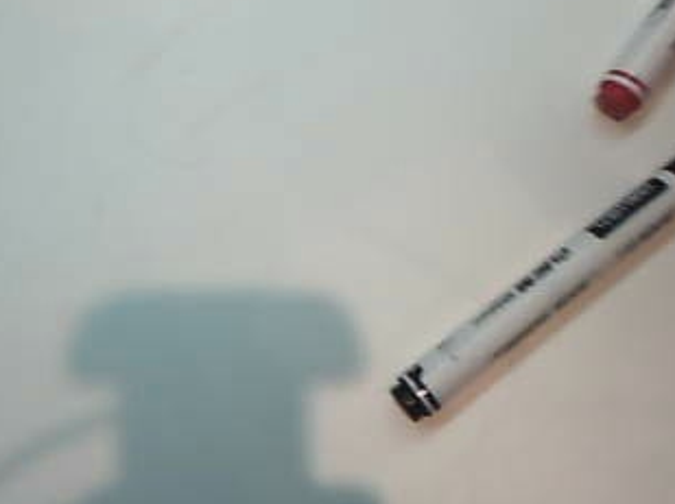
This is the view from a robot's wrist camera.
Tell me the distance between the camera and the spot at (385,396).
31.6 centimeters.
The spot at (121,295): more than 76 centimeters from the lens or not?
No.
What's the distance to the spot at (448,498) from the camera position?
31.0 centimeters.
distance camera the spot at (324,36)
33.8 centimeters.
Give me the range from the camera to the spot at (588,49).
33.3 centimeters.
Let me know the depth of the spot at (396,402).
30.9 centimeters.
